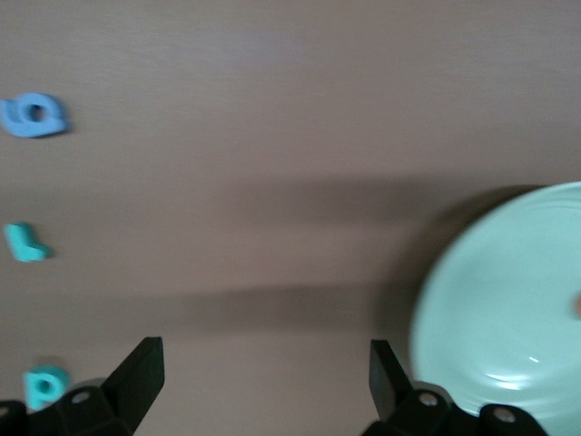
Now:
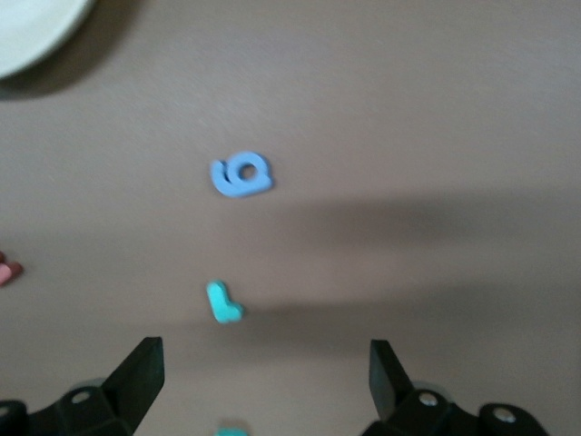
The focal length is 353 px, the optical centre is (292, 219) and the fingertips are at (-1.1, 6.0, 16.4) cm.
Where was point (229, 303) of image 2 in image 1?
[33, 245]
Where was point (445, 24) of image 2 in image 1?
out of view
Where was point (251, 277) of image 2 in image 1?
[56, 220]
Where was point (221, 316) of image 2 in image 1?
[24, 256]
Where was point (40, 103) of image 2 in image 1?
out of view
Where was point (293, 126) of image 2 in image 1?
[84, 70]
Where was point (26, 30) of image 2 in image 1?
out of view
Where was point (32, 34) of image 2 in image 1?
out of view
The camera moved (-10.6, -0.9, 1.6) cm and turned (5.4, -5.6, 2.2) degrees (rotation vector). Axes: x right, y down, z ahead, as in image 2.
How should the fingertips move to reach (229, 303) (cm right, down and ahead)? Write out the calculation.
In image 1: (33, 245)
Lens distortion: small
Without the rotation = (33, 245) rotated by (-5.4, 5.6, -2.2) degrees = (82, 285)
Shift in x = 82 - 229 = -147 px
Pixels from centre = 82 - 292 = -210 px
Depth = (focal length * move right - pixels from centre * move ahead) / shift = (353 * (-10.6) - (-210) * 1.6) / (-147) = (-3741.8 - (-336)) / (-147) = -3405.8 / (-147) = 23.2 cm
Right of the camera = (x - centre x) * depth / focal length = (229 - 292) * 23.2 / 353 = -4.1 cm
Down from the camera = (y - centre y) * depth / focal length = (303 - 219) * 23.2 / 353 = 5.5 cm
Offset = (right, down, depth) - fingertips = (-4.1, 5.5, 23.2) - (-1.1, 6.0, 16.4) = (-3.0, -0.5, 6.8) cm
Between the fingers? no
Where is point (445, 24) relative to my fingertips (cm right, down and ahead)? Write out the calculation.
In image 1: out of view, so can't triangulate
Depth ≈ 19.4 cm
Right of the camera = (x - centre x) * depth / focal length = (445 - 292) * 19.4 / 353 = 8.4 cm
Down from the camera = (y - centre y) * depth / focal length = (24 - 219) * 19.4 / 353 = -10.7 cm
Offset = (right, down, depth) - fingertips = (8.4, -10.7, 19.4) - (-1.1, 6.0, 16.4) = (9.5, -16.7, 3.0) cm
Between the fingers? no
